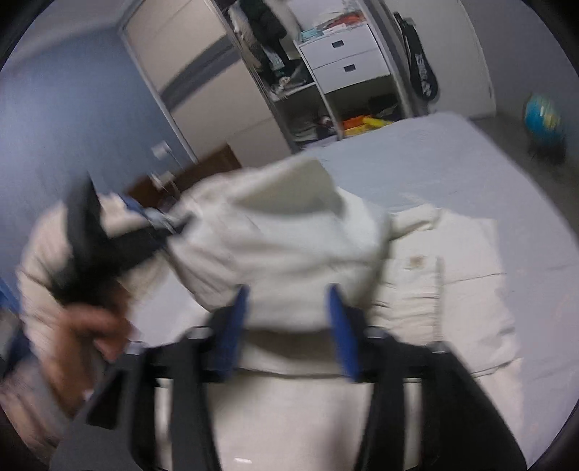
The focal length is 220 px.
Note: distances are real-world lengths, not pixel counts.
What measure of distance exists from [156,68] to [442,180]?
2174 millimetres

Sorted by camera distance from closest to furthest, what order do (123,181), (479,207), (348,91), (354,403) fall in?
(354,403) < (479,207) < (123,181) < (348,91)

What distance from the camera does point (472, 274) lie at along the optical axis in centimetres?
21.1

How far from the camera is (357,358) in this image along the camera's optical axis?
0.209 ft

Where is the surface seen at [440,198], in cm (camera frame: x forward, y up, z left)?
(39.4, 7.6, -32.4)

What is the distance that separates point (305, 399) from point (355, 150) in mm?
787

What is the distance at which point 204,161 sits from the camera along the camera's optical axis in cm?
123.3

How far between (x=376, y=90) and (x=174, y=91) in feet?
5.517

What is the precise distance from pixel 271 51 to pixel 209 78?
501 millimetres

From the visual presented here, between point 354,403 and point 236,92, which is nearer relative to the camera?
point 354,403

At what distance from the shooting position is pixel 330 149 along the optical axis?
884mm

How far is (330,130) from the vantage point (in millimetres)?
1626

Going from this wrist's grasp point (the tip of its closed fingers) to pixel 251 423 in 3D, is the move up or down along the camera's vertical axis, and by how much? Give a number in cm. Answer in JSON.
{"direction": "down", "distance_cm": 21.1}

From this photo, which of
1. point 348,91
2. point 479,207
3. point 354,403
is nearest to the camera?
point 354,403

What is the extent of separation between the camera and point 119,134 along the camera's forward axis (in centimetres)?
122.3

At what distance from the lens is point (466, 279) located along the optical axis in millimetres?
215

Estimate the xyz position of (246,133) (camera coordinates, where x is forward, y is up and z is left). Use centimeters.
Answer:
(154.8, 75.9, 31.9)

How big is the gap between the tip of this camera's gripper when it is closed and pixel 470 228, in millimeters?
281

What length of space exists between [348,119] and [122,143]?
177.5 cm

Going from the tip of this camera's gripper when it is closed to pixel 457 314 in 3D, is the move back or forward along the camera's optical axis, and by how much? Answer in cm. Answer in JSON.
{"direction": "forward", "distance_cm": 6.6}

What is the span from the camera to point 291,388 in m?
0.240

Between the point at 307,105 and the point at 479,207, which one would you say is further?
the point at 307,105

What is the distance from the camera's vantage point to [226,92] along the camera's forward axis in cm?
134.9

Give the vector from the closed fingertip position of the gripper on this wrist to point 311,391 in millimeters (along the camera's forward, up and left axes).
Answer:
(96, -158, -26)

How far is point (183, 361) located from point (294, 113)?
190.5 cm

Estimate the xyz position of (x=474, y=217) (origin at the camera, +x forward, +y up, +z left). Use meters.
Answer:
(0.312, 0.032, -0.352)

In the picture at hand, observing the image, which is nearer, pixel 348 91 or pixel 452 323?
pixel 452 323
